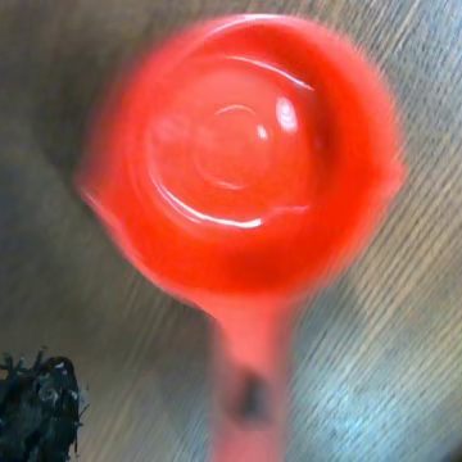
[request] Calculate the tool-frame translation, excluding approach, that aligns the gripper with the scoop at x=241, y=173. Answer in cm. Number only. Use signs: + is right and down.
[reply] -1.1, -3.8
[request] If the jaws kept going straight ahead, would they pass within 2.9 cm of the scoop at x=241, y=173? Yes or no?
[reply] no
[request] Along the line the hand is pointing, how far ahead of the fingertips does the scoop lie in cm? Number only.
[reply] 3.6
